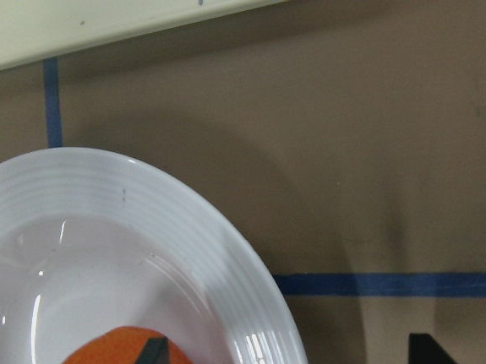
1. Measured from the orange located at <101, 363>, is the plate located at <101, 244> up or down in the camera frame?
up
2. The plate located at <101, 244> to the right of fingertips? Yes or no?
no
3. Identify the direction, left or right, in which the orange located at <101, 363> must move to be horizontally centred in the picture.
right
